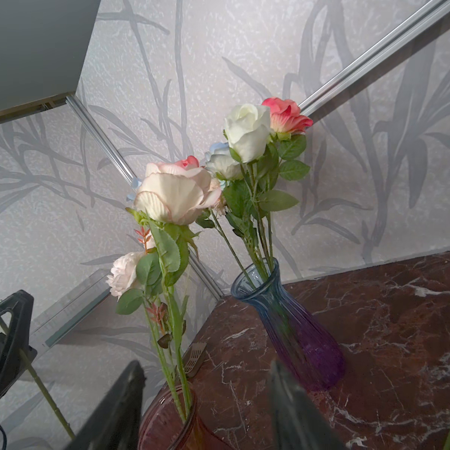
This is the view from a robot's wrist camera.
At a constant speed, which of the cream rose @ (247, 128) or the purple vase @ (307, 349) would the camera reach sooner if heading straight for it?
(A) the cream rose (B) the purple vase
A

A rangefinder aimed at the cream rose @ (247, 128) accidentally measured the purple vase @ (307, 349) instead. Is the resulting reading for the cream rose @ (247, 128) too high or too low?
(A) too low (B) too high
B

